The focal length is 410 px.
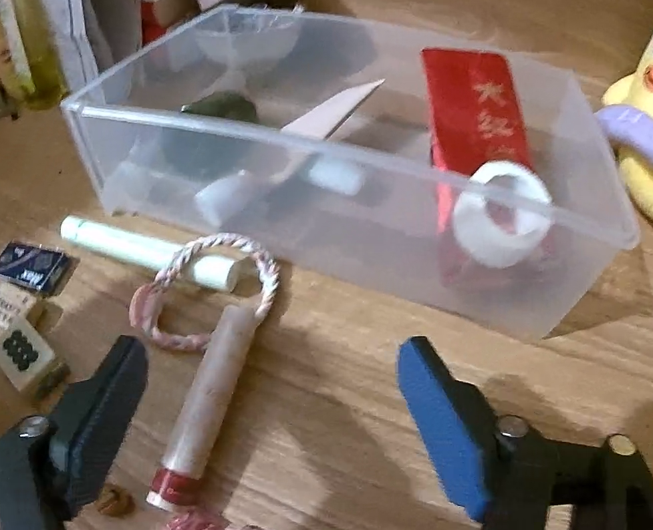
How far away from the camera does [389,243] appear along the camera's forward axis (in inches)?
6.60

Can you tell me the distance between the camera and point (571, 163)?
200mm

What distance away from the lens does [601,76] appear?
282 millimetres

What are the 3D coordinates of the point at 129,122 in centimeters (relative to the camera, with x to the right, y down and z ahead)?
(-8.5, -6.2, 15.8)

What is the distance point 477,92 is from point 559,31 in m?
0.177

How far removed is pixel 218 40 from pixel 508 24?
0.808 ft

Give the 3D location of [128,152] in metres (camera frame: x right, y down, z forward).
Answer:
(-0.093, -0.053, 0.175)

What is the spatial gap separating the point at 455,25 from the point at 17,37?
0.401 m

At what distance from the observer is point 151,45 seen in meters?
0.206

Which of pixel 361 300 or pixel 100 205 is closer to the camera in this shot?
pixel 361 300

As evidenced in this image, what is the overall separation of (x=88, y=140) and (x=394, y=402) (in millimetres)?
190

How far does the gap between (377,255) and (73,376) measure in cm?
14.6

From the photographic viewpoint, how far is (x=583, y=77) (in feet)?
0.954

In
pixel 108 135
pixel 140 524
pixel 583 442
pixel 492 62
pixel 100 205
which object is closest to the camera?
pixel 140 524

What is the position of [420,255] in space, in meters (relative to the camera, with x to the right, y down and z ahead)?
(0.039, -0.003, 0.166)

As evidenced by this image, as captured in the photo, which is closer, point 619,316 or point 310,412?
point 310,412

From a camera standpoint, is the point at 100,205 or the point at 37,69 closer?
the point at 100,205

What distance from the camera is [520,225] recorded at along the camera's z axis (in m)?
0.135

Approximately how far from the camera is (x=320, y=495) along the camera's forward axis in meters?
0.134

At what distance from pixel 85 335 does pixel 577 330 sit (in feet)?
0.794

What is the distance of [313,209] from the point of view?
0.549 ft

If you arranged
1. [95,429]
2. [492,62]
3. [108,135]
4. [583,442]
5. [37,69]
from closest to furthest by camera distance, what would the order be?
1. [95,429]
2. [583,442]
3. [108,135]
4. [492,62]
5. [37,69]

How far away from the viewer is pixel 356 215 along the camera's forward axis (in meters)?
0.161
